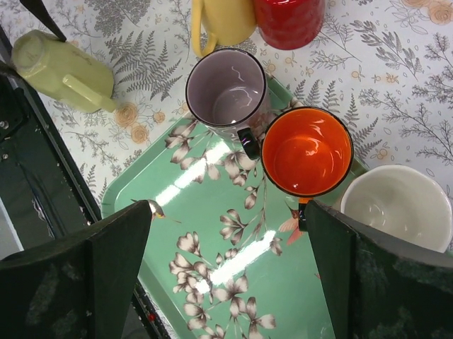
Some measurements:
(1) Moving the red mug at pixel (290, 24) only sideways to close the gap with the pale yellow-green ceramic mug at pixel (61, 72), does it go right or left?
(A) left (B) right
Solution: A
(2) Tapping the red mug at pixel (290, 24) on its right side as the camera sees it: will that move the red mug at pixel (290, 24) away from the pale yellow-green ceramic mug at pixel (61, 72)?
(A) yes (B) no
Solution: B
(3) Turning the photo upside down by flipping it top to bottom, on which side would the orange mug at pixel (307, 150) appear, right or left?
(A) left (B) right
Solution: B
(4) If the photo were mistakenly rotated 180 degrees and then flipped left-to-right, which side of centre would the orange mug at pixel (307, 150) be on, right or left?
(A) left (B) right
Solution: B
